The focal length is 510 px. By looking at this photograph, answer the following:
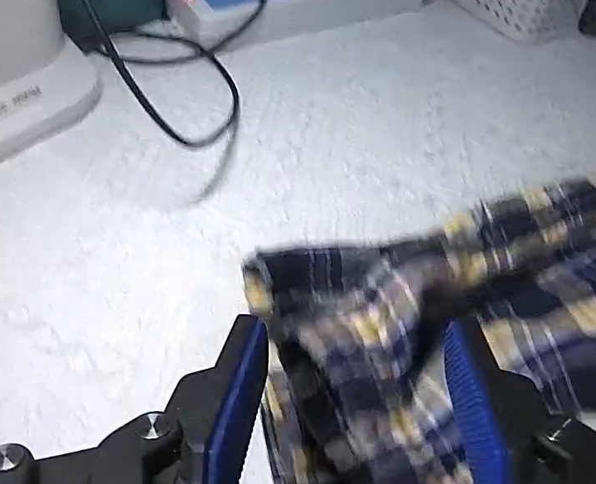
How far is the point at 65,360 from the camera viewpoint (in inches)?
6.87

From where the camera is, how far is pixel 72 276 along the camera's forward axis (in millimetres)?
196

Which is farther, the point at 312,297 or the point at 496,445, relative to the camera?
the point at 312,297

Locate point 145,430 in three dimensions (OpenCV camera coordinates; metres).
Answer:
(-0.027, 0.033, 0.081)

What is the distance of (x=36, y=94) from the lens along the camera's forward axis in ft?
0.803

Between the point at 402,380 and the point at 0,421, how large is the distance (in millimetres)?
145

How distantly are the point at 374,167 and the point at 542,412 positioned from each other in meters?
0.186

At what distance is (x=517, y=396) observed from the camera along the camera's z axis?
0.085m

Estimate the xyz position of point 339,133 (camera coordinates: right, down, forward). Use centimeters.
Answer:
(2.1, -5.7, 26.4)

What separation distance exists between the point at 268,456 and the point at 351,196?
127 mm

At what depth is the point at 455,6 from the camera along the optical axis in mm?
376

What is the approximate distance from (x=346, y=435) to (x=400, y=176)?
0.452 ft

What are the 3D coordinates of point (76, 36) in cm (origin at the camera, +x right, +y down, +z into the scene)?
(-14.6, -12.7, 28.6)

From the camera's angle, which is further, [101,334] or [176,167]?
[176,167]

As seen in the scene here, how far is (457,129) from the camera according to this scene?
277 millimetres

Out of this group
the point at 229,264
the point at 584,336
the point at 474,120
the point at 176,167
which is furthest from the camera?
the point at 474,120

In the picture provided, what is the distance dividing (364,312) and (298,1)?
0.224 m

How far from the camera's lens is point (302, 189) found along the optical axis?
238mm

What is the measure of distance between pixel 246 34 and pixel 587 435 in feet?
0.965

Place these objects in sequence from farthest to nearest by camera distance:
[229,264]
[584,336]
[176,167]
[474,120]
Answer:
[474,120]
[176,167]
[229,264]
[584,336]

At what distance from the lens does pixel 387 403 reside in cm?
16.1

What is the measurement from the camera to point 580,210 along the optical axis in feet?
0.626

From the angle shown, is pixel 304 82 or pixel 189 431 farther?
pixel 304 82
